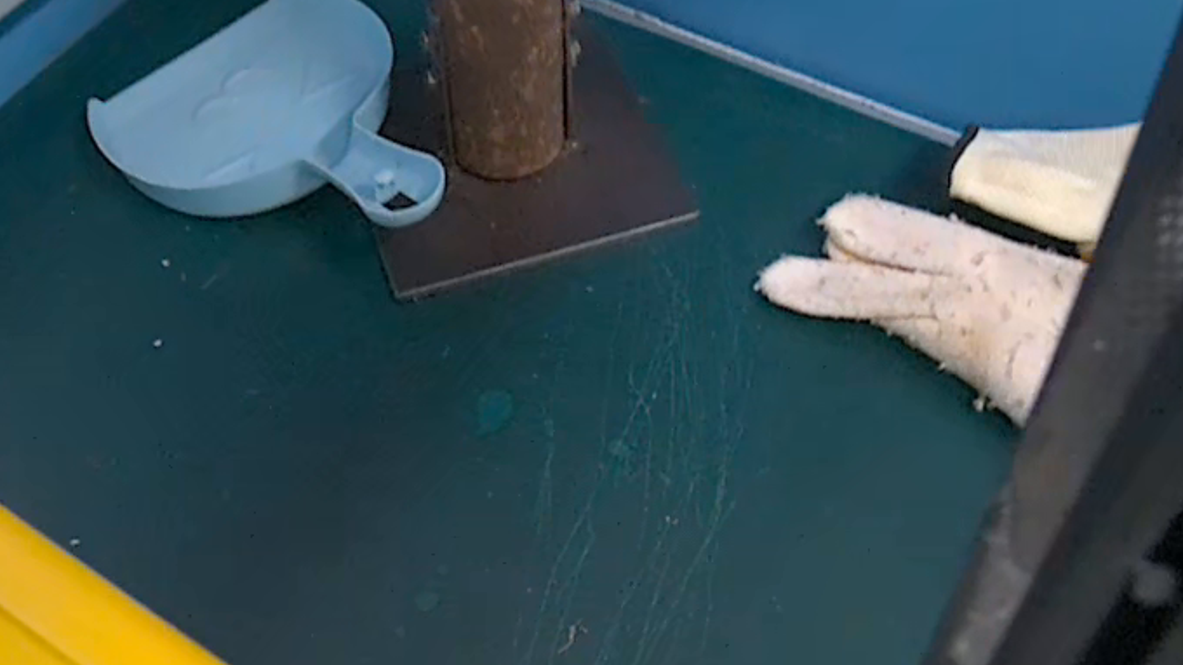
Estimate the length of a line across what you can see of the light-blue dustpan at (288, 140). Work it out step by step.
True size ≈ 11.3 cm
Edges: (178, 210), (391, 75)
Size in the image = √((391 - 178)² + (210 - 75)²) = 252 px
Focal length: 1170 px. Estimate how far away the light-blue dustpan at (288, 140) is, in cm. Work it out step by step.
Depth = focal length × true size / size in the image = 1170 × 11.3 / 252 = 52.5 cm
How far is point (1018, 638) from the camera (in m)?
0.081
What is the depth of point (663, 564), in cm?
42.3
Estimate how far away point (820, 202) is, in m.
0.514
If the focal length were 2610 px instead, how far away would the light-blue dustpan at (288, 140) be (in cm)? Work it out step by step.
Depth = focal length × true size / size in the image = 2610 × 11.3 / 252 = 117.0 cm
